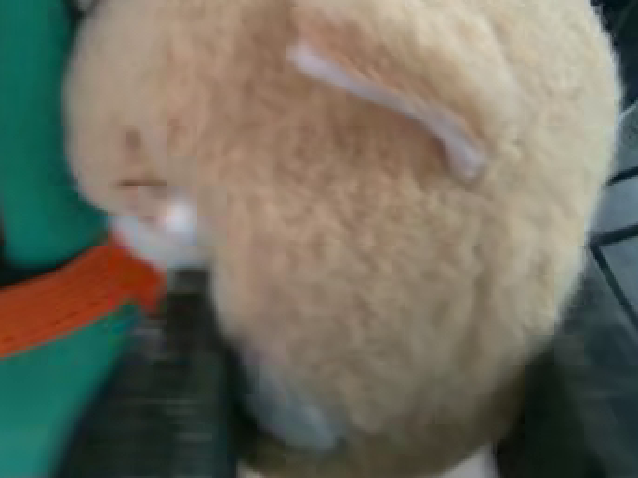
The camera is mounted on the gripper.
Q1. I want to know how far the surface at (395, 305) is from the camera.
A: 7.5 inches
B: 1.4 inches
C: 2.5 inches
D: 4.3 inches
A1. C

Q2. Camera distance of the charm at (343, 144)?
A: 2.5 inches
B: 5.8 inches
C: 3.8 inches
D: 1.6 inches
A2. A

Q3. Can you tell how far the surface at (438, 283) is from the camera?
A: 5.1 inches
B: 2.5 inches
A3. B

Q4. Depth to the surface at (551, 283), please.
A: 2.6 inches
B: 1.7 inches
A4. A

